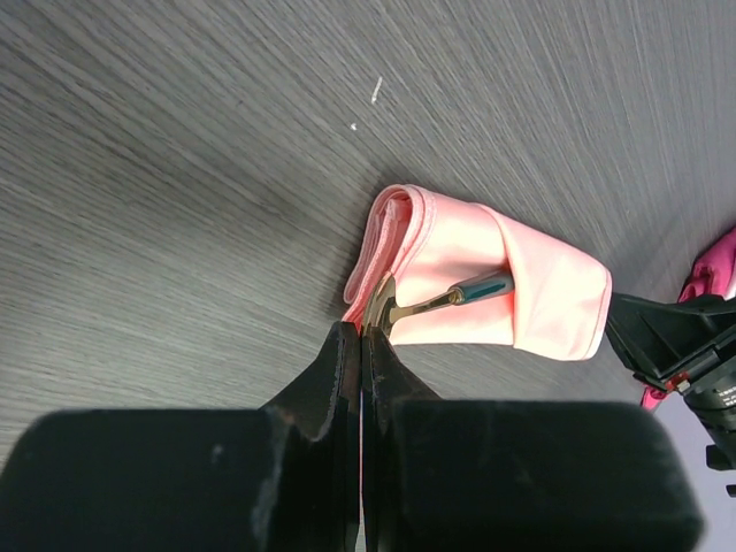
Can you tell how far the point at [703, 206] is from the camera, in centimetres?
Roughly 49.6 centimetres.
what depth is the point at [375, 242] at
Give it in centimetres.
Roughly 20.5 centimetres.
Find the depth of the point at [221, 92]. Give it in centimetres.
Roughly 15.1 centimetres.
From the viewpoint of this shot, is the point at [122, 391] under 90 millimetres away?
Nope.
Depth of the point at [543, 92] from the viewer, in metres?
Roughly 0.251 metres.
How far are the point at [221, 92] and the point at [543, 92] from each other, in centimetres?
Roughly 18.3 centimetres.
